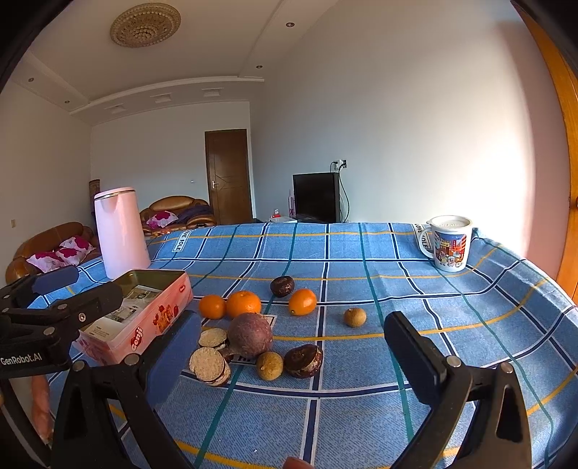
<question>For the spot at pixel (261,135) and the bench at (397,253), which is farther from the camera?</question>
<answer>The spot at pixel (261,135)</answer>
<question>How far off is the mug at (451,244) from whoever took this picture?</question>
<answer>1.1 feet</answer>
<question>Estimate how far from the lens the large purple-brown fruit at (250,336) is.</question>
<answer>0.6 feet</answer>
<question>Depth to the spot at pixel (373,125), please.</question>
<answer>4.4 feet</answer>
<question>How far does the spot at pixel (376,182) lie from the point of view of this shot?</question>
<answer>4.8 feet</answer>
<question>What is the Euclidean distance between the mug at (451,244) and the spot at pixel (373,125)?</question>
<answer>4.4 feet</answer>
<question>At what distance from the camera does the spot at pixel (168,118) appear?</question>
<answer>10.9 feet</answer>
